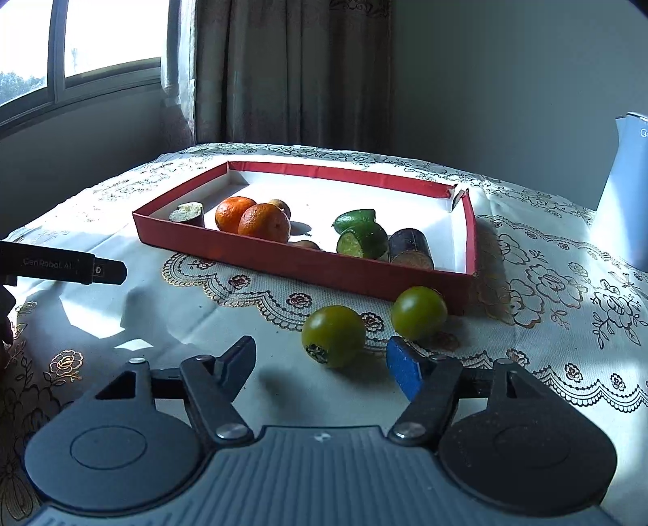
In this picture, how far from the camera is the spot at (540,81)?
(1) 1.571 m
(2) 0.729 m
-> 2
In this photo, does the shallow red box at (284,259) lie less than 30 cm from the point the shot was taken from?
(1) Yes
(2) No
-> 1
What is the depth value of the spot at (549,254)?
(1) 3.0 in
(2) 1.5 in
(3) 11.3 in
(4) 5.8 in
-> 3
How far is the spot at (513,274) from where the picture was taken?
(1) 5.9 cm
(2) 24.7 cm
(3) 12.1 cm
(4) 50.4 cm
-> 2
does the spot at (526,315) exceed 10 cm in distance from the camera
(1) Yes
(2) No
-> 1
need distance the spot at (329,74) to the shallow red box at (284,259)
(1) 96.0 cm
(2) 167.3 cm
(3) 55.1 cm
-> 1
